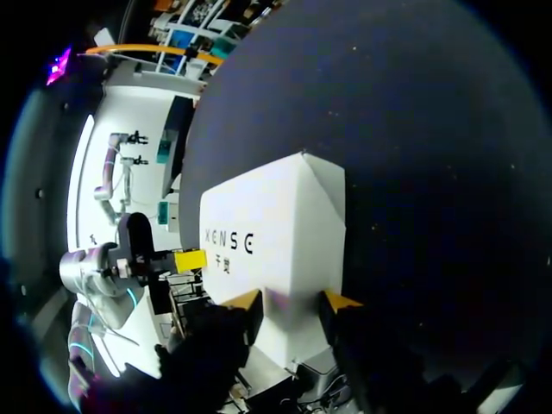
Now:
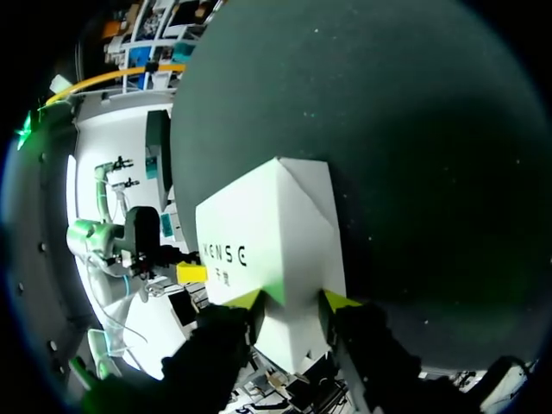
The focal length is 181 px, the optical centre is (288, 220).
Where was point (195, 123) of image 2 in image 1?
[221, 114]
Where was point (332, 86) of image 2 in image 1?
[360, 96]
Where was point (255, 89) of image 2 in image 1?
[289, 89]
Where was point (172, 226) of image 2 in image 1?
[169, 216]
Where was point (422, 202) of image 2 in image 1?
[427, 202]
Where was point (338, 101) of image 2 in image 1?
[363, 109]
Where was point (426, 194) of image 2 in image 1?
[431, 196]
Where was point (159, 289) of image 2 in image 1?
hidden
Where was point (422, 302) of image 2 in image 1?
[417, 307]
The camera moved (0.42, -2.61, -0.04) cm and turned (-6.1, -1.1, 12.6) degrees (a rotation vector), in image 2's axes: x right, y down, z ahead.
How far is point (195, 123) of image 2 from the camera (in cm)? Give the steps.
Match in image 1: (221, 114)
Lens distortion: too large to triangulate
Depth by eye ≈ 31.7 cm
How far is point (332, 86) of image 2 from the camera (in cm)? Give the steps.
Match in image 1: (360, 96)
Lens distortion: too large to triangulate
Depth by eye ≈ 9.7 cm
